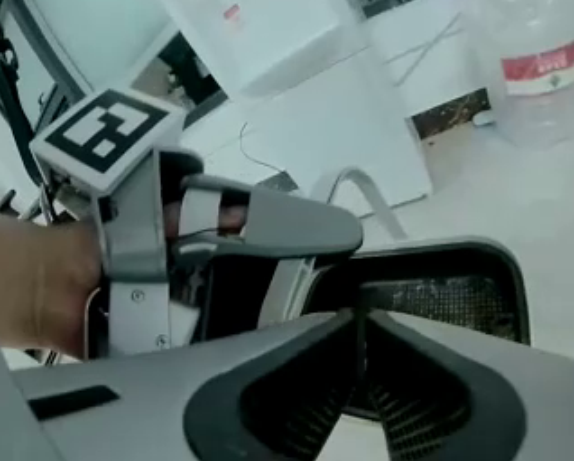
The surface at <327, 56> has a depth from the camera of 41.6 centimeters.
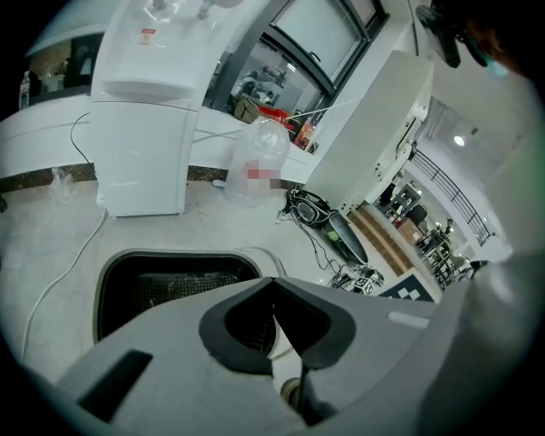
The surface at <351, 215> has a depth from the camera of 153.9 centimeters.
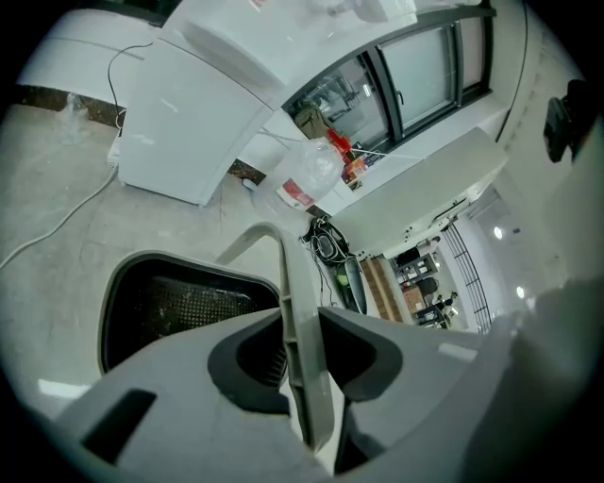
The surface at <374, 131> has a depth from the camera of 113.1 centimeters.
